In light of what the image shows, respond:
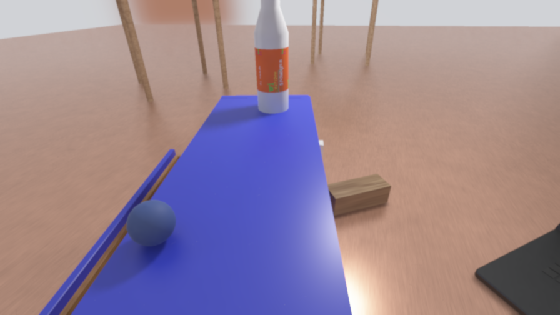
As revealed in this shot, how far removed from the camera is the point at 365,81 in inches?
60.47

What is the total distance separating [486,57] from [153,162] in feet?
7.957

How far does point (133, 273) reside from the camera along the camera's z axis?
221 millimetres

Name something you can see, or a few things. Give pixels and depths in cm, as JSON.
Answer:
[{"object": "ball", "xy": [150, 223], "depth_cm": 22.5}, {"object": "block", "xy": [358, 194], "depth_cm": 59.4}]

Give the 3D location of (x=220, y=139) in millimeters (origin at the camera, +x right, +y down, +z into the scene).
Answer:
(-94, -29, 430)

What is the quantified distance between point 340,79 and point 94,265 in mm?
1482

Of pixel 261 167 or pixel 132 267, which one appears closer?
pixel 132 267

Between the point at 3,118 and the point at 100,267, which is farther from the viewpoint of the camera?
the point at 3,118

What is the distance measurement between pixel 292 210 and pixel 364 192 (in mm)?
359

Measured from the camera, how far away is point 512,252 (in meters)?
0.496

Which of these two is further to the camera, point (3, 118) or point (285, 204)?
point (3, 118)

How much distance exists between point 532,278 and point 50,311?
2.292ft

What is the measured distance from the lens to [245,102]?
1.900 feet

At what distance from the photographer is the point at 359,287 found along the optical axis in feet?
1.488

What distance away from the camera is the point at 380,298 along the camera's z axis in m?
0.437

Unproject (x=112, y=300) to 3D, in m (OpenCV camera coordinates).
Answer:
(-0.124, 0.106, 0.202)

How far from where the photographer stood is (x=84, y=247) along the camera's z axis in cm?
53.9

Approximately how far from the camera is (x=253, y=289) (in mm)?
208
